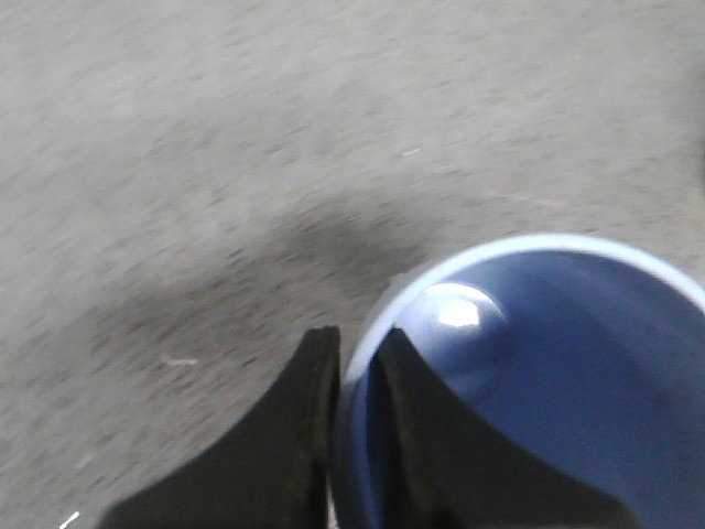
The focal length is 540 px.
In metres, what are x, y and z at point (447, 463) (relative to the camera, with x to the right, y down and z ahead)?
(0.012, 0.028, 0.069)

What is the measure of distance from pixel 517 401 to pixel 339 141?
0.434ft

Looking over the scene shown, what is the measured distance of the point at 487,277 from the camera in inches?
6.88

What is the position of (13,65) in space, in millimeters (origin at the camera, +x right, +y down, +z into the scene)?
(-136, -70, 218)

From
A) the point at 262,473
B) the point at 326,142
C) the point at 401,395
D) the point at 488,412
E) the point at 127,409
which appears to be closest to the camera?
the point at 262,473

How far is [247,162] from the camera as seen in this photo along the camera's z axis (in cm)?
23.2

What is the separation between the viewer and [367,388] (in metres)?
0.118

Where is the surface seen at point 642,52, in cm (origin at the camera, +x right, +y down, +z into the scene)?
(15.3, -9.9, 28.8)

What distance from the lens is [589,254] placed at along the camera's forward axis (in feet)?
0.374

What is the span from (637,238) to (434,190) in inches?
4.14

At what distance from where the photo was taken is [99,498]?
19.6cm

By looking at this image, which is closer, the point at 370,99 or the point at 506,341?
the point at 506,341

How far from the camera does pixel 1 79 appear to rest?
0.216m

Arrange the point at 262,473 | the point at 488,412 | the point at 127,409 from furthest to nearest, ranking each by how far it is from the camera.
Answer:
1. the point at 127,409
2. the point at 488,412
3. the point at 262,473

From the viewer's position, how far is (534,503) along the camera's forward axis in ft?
0.200

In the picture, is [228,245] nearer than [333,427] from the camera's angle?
No

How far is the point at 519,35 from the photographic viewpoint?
27.4 cm

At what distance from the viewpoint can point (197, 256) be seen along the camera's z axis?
0.220m

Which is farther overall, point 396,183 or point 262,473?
point 396,183

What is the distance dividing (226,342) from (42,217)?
0.085m

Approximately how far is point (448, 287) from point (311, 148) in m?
0.093

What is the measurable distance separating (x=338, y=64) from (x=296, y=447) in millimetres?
208

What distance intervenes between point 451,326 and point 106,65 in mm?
175
